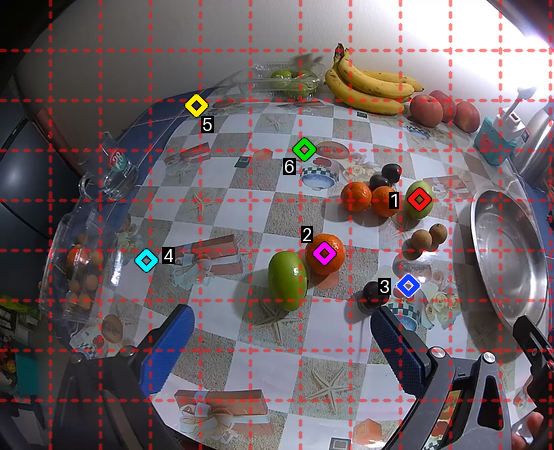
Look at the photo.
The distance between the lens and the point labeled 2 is 19 cm.
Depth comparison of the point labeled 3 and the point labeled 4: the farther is the point labeled 4.
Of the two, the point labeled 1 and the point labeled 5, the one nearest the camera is the point labeled 1.
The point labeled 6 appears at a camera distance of 30 cm.
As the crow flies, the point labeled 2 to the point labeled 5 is 49 cm.
